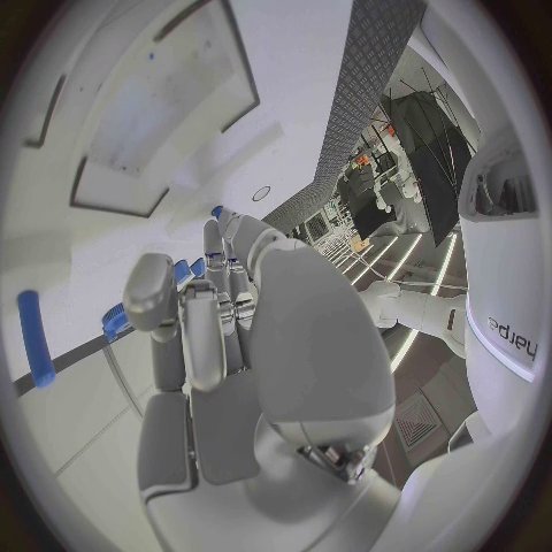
the spot at pixel [189, 216] camera range: 4.3 inches
camera range to the spot at pixel [400, 250]: 107.5 inches
the spot at pixel [171, 151] distance from viewpoint: 1.7 inches
the spot at pixel [391, 316] observed depth: 14.8 inches
estimated depth of the spot at pixel [276, 221]: 13.0 inches
distance the spot at pixel [391, 316] to the spot at pixel [337, 144]: 16.6 inches
the spot at pixel [243, 197] camera distance: 5.5 inches
the spot at pixel [337, 144] depth (from camera): 6.4 inches
